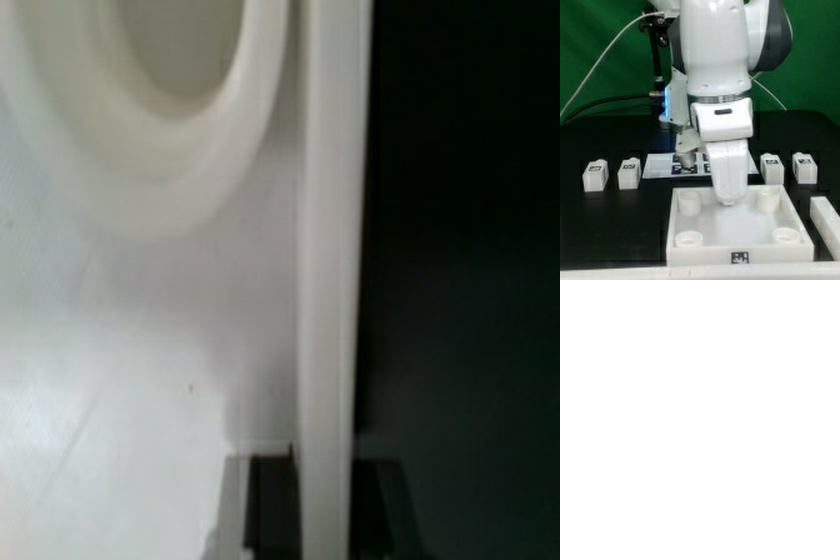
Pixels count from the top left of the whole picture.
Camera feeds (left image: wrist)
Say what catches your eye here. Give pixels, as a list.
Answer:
- round socket (156, 75)

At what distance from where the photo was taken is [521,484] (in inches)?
4.30

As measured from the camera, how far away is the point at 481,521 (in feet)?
0.366
